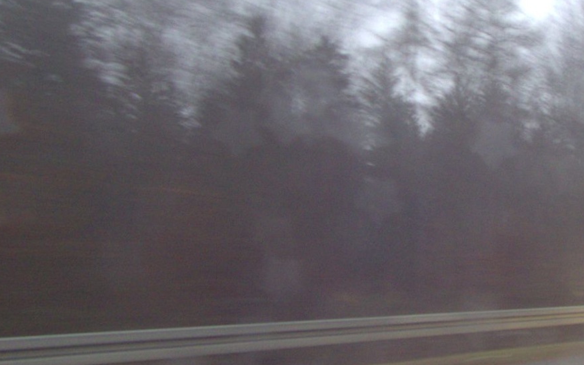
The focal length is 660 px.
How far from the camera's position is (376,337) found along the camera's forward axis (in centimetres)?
851

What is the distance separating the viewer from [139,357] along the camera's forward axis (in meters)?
6.88

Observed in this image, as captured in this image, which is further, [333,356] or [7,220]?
[333,356]

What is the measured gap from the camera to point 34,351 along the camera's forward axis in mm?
6477

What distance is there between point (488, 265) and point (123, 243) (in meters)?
10.2

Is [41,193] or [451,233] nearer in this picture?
[41,193]

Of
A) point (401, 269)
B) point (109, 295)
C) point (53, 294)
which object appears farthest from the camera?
point (401, 269)

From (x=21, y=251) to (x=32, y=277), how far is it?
40cm

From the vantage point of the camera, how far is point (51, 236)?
37.4ft

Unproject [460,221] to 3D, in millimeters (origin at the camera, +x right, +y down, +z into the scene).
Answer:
(9401, 2025, 36040)

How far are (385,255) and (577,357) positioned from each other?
1361 inches

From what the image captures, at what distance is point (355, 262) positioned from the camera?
1371 centimetres

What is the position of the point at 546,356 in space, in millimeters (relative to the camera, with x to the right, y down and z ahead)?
(4027, 2639, 9833)

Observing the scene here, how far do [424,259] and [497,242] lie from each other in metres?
15.8

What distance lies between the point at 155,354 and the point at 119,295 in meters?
4.15

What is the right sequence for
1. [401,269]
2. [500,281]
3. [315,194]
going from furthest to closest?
[401,269] → [500,281] → [315,194]

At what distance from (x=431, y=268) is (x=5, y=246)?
2867cm

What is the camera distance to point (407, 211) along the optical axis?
49589 mm

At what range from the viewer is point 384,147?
2115cm

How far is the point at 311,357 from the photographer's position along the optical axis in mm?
13742

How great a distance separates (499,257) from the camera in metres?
18.0

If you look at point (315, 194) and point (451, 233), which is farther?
point (451, 233)

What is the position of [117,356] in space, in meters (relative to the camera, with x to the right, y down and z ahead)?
(-1.70, 1.68, 6.81)
